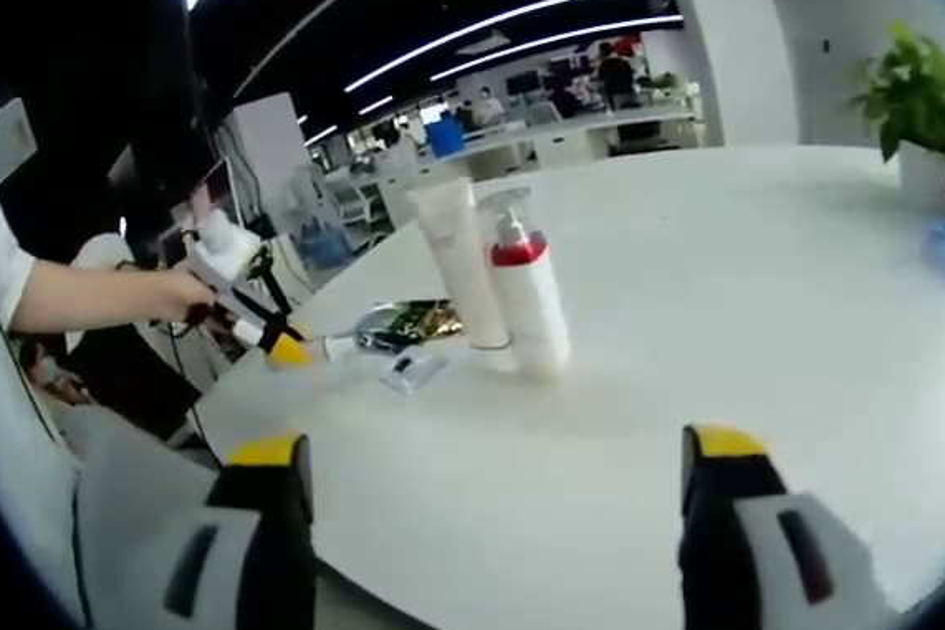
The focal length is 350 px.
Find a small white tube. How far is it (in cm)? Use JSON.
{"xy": [444, 204], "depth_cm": 26.4}
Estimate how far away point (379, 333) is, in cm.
46.1
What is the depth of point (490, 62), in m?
4.934
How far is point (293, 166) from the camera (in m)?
4.053
